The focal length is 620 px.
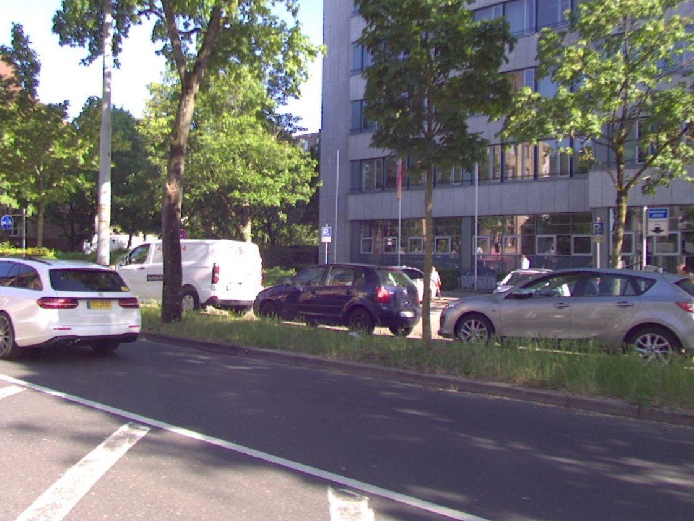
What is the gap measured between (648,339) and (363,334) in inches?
167

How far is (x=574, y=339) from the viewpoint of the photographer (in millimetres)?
9833

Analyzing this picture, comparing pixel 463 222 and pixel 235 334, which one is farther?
pixel 463 222

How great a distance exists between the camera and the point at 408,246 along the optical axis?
3716cm

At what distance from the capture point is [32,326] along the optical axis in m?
7.99

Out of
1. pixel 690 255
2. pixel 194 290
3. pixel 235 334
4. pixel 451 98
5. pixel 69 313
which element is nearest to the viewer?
pixel 69 313

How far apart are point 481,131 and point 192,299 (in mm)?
8672

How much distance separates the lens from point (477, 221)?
31929mm

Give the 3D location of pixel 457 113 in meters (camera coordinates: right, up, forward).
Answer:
(1.54, 2.03, 8.89)

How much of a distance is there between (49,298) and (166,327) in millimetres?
1640

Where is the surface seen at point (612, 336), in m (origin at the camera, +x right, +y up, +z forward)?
(3.86, -1.07, 9.57)

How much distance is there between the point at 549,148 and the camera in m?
19.5

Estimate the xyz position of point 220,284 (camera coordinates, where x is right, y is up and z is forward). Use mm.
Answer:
(-3102, -576, 14957)

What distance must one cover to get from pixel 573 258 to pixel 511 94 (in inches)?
946

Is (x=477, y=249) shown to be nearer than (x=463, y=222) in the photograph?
Yes

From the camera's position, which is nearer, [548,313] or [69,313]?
[69,313]

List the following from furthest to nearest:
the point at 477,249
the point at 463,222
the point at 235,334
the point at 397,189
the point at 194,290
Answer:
the point at 397,189, the point at 463,222, the point at 477,249, the point at 194,290, the point at 235,334

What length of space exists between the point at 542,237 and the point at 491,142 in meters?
24.6

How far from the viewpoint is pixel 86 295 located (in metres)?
7.68

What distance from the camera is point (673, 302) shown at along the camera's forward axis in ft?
30.1

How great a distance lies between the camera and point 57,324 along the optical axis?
764 centimetres

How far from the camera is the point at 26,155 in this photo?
53.9 ft

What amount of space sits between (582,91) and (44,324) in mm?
19856
